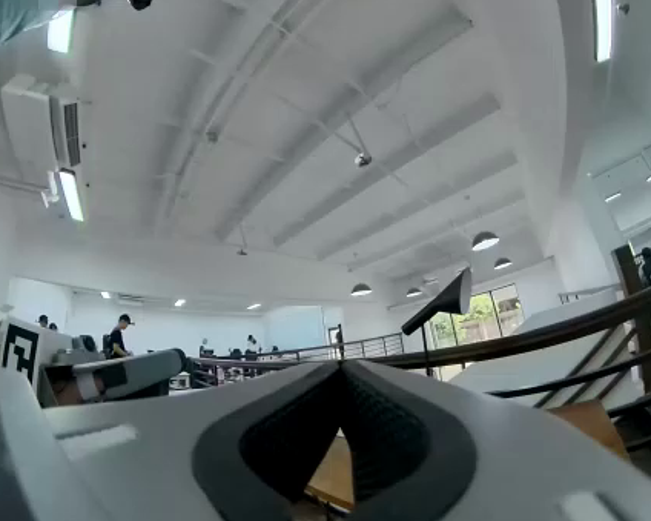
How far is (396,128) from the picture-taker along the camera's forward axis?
3346 mm

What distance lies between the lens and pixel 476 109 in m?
2.939

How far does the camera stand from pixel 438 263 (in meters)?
7.855

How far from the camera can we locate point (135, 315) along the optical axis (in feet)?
19.291

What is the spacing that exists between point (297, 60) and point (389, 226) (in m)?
4.498

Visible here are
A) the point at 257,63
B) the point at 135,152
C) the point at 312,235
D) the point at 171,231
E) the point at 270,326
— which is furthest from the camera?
the point at 270,326

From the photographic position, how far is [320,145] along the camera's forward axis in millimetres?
3322

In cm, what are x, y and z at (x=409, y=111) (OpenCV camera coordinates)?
(125.7, -227.3, 301.4)

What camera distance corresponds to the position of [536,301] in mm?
5495

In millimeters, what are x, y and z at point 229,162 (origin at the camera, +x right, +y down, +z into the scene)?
(-1622, -1624, 3573)

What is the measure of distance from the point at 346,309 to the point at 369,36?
6.998 meters

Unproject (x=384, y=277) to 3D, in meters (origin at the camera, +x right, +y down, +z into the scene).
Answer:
(2.177, 0.636, 8.400)

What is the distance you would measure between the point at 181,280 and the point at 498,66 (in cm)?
755.2

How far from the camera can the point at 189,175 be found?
11.239 feet

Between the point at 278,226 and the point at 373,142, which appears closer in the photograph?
the point at 373,142

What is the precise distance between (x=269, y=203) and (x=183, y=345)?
5154mm

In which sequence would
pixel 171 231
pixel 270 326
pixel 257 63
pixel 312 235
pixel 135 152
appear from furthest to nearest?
pixel 270 326, pixel 312 235, pixel 171 231, pixel 135 152, pixel 257 63

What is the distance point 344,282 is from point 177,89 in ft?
21.856

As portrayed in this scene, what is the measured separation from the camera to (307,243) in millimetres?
6840

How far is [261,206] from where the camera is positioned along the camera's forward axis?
4.960 metres

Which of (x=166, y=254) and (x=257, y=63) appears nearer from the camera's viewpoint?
(x=257, y=63)

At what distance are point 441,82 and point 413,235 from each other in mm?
4664

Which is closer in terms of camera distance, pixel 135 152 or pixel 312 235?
pixel 135 152
